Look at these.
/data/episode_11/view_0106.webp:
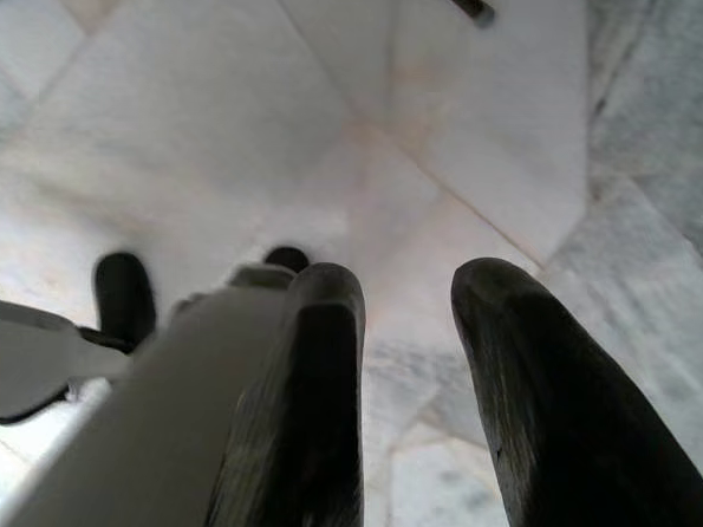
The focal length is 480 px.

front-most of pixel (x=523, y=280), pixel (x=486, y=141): Pixel (x=523, y=280).
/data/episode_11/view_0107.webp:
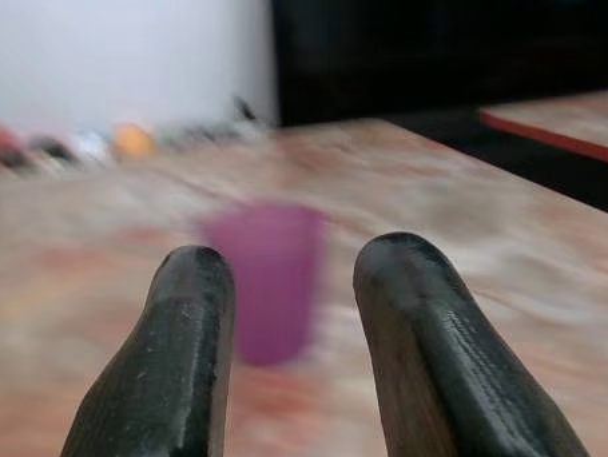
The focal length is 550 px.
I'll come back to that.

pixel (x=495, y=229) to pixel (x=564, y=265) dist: 8 centimeters.
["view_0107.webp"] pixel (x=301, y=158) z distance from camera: 77 centimeters.
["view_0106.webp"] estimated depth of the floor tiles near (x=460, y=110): 61 centimeters.
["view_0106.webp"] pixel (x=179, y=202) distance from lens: 61 centimeters.
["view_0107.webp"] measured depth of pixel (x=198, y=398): 6 centimeters.
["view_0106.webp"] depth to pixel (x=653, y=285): 64 centimeters.
